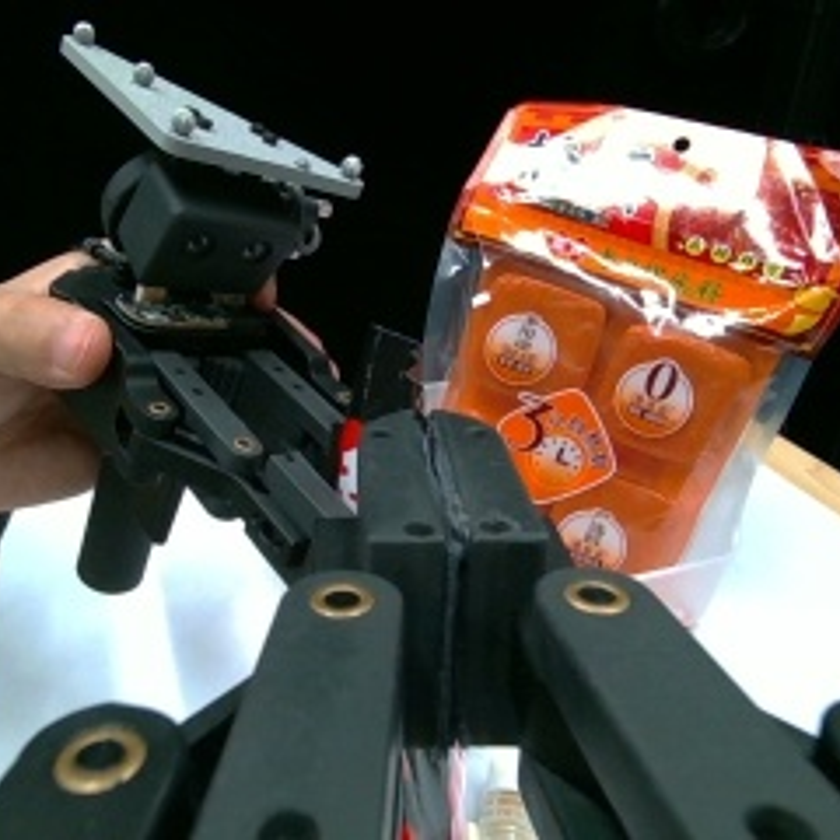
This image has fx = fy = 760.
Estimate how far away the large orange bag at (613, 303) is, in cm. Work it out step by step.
Physical size ~ 17.4 cm
Opposite edges: (451, 222), (777, 385)
Size in pixels = sqrt((777 - 451)**2 + (385 - 222)**2) = 364 px
Depth = focal length * physical size / size in pixels = 760 * 17.4 / 364 = 36.3 cm
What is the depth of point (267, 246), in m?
0.235
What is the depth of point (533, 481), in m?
0.387
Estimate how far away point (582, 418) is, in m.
0.377
